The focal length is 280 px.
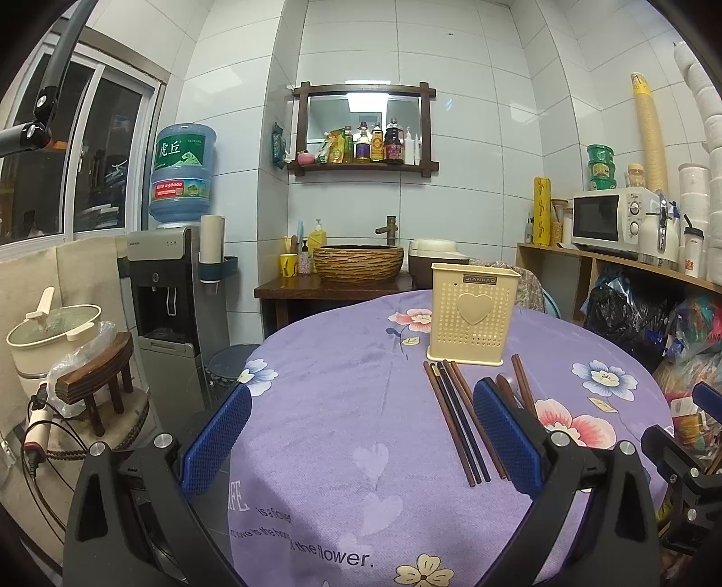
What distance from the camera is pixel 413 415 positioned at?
12.06 inches

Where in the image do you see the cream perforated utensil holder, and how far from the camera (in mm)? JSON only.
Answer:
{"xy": [469, 316], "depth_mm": 409}

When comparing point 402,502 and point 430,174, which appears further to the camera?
point 430,174

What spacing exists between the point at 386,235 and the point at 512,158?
89.5 cm

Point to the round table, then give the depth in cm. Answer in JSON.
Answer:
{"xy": [315, 406], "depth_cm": 32.0}

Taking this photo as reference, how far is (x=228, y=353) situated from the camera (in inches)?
39.85

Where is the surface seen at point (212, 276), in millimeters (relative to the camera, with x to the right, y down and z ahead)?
(-514, -91, 856)

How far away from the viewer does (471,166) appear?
1295 mm

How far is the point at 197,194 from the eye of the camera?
2.760 ft

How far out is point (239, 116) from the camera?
35.20 inches

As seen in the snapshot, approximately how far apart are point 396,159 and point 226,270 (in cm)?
91.3

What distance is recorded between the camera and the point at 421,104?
119.1cm

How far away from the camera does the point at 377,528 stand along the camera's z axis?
0.518 feet

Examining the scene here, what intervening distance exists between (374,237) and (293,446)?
1.269 m

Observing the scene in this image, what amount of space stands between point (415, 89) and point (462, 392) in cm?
151.7

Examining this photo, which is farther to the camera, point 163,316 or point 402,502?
point 163,316

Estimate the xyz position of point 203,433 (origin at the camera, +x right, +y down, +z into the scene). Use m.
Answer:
(-0.049, 0.040, 0.069)

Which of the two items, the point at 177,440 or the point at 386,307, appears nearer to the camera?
the point at 177,440

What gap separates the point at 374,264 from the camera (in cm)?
102.9
